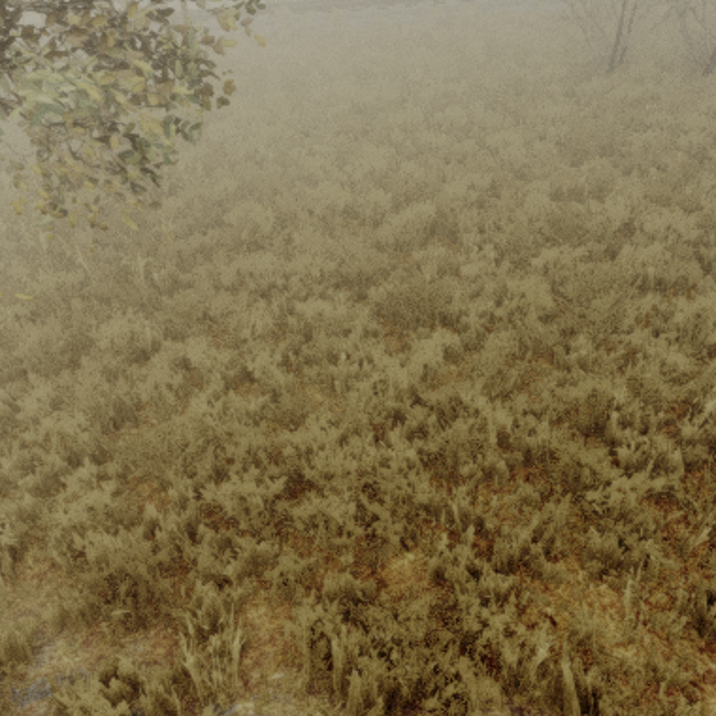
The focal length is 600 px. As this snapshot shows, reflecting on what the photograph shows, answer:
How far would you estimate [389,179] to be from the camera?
9.67 meters

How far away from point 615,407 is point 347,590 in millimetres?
2935

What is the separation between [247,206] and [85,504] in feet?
17.7

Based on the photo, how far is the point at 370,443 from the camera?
5213 mm

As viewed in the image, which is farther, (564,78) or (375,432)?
(564,78)

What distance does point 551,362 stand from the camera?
6405mm

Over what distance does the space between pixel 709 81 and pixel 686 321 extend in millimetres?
9801

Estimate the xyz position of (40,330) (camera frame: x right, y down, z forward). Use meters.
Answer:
(-3.37, -0.27, 6.31)

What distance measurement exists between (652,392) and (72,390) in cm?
563

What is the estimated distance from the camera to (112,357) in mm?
6466

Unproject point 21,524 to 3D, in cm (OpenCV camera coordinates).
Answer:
(-267, 133, 456)

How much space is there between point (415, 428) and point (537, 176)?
20.3 ft

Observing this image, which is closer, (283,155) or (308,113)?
(283,155)

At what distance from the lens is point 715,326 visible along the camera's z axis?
6.40m

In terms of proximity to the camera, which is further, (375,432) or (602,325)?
(602,325)

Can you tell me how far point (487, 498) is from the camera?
494 centimetres

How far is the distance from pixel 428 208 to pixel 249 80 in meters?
9.50

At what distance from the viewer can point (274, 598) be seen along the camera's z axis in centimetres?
404

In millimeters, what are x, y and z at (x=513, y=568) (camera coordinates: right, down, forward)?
(1125, 1541, 4300)

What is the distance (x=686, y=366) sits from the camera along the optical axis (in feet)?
18.7

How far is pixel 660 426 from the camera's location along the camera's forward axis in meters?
5.42

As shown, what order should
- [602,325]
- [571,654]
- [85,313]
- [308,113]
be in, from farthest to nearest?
[308,113] → [85,313] → [602,325] → [571,654]

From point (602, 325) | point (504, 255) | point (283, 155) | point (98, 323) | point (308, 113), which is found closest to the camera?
point (602, 325)
